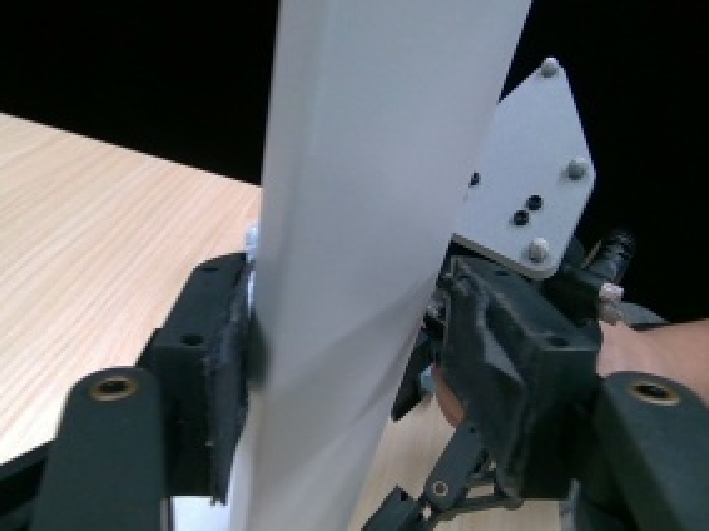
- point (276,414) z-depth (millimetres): 98
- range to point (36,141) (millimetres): 496
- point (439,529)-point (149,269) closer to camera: point (439,529)
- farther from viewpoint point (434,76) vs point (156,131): point (156,131)
